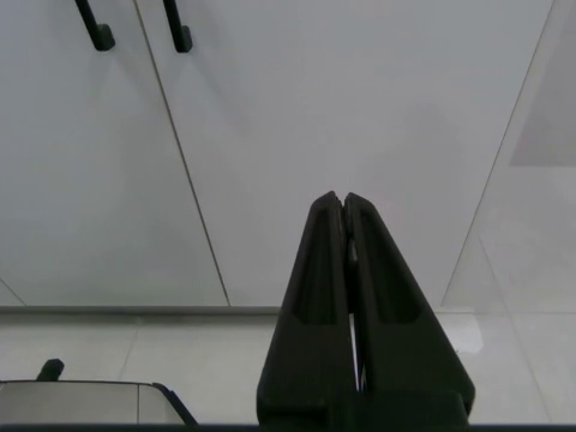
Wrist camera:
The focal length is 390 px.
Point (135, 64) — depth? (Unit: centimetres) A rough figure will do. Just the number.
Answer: 43
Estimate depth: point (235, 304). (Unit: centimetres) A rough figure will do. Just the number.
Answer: 74
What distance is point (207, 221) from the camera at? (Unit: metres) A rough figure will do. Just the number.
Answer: 0.59
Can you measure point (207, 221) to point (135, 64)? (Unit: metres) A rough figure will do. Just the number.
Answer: 0.24
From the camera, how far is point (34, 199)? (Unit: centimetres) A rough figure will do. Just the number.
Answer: 58
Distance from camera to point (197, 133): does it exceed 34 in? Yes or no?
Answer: no
